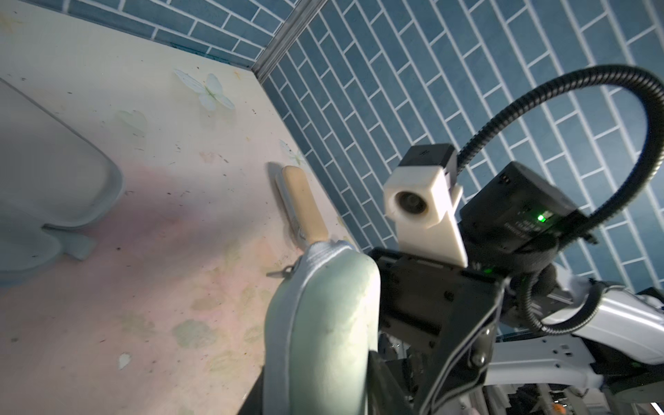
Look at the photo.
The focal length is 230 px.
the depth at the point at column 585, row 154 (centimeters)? 48.6 centimeters
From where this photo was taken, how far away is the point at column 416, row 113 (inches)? 22.9 inches
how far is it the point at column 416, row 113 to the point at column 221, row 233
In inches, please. 20.6 inches
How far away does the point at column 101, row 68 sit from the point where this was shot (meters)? 0.314 meters
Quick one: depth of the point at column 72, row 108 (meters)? 0.268 meters
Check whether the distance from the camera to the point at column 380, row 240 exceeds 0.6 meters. yes
